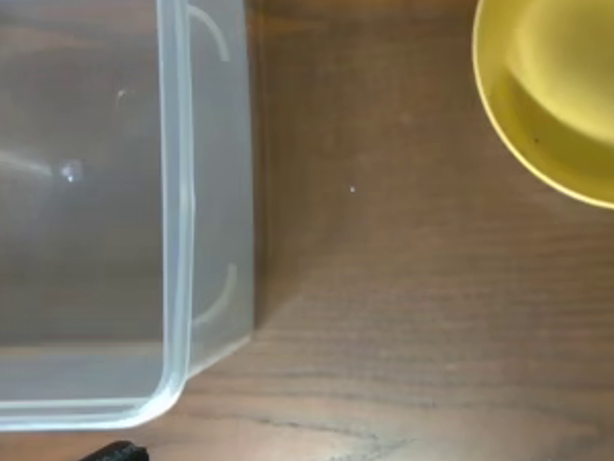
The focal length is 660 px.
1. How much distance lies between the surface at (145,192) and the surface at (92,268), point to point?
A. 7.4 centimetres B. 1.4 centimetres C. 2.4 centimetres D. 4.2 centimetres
D.
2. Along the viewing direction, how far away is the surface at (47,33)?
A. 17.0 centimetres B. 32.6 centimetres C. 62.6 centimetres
B.
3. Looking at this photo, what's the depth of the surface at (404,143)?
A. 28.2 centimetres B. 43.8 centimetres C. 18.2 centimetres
A.
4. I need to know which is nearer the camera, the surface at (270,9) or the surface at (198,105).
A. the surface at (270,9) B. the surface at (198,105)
B.
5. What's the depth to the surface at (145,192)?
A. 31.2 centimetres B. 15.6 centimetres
A.
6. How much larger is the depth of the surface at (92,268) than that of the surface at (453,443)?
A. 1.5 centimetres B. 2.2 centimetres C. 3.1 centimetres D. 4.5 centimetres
D.
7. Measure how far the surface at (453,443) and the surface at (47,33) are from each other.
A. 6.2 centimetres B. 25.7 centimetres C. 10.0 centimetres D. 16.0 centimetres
B.
